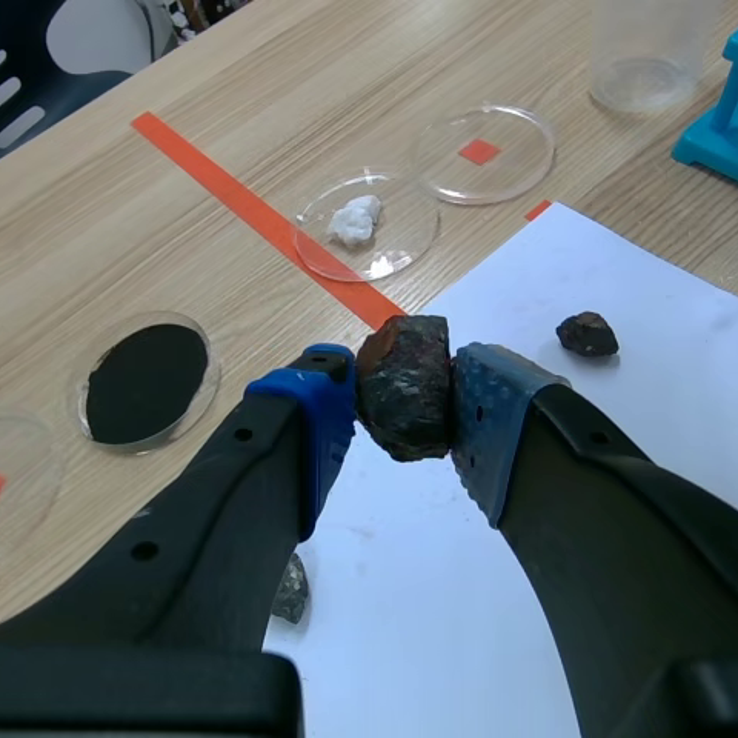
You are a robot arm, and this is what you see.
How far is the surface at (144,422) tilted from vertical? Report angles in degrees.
88

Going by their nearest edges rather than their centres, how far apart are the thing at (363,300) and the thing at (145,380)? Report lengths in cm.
6.7

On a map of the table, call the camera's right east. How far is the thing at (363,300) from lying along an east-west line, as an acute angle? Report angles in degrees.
50

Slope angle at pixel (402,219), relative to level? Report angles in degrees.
0

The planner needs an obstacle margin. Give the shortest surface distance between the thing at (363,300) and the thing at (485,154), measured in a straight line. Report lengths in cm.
7.5

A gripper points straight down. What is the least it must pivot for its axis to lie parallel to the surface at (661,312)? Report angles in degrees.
89

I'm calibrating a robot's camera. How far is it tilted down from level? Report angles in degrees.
56

